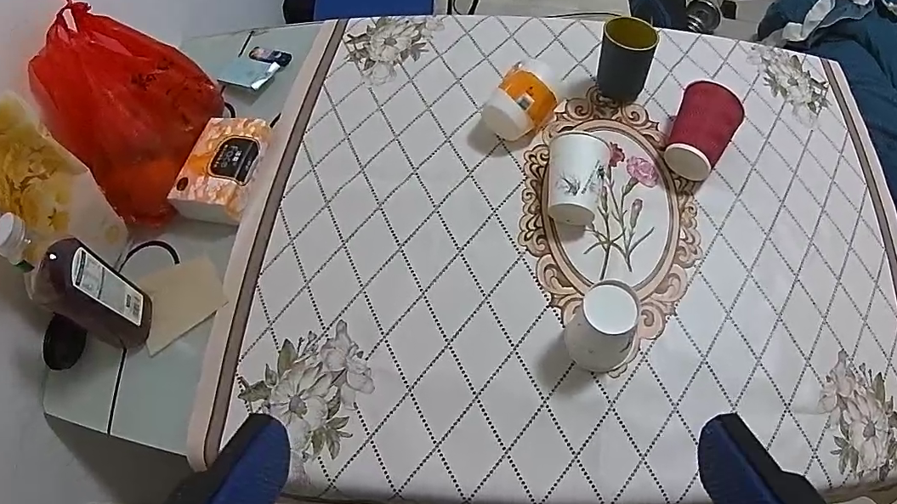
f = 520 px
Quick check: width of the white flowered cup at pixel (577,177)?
Approximately 0.062 m.

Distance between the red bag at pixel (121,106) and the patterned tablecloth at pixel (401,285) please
Approximately 0.436 m.

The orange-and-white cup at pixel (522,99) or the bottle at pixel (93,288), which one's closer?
The bottle.

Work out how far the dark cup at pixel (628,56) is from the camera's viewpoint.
Approximately 0.606 m.

